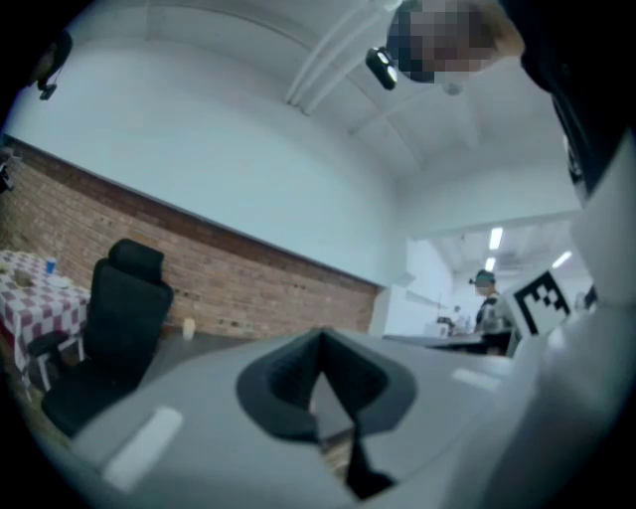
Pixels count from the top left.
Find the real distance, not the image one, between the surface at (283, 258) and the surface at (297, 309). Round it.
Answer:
16 inches.
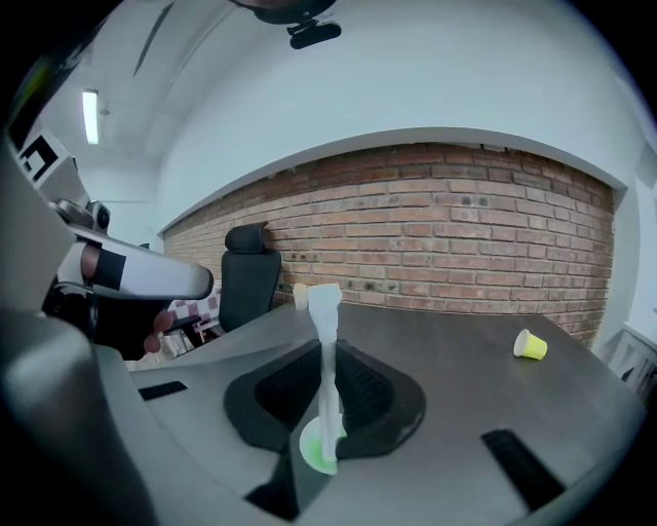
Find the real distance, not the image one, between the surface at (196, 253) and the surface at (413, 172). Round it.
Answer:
74 inches.
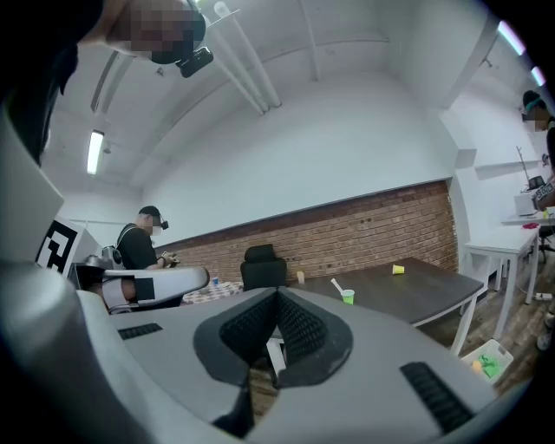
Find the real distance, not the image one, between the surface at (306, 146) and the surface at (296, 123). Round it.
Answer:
13 inches.
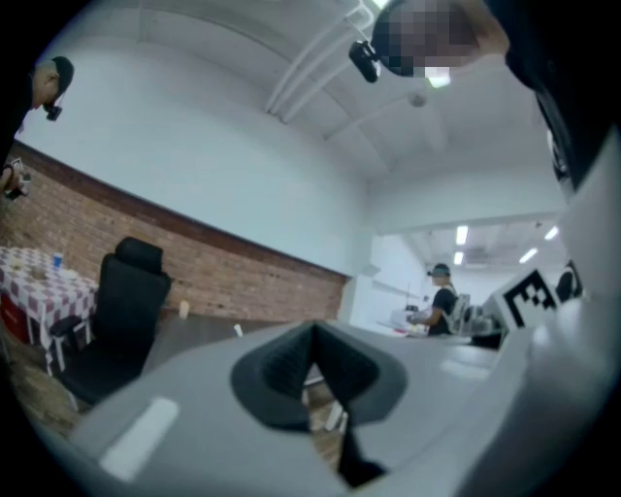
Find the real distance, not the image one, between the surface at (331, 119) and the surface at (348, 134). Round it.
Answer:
12 inches.
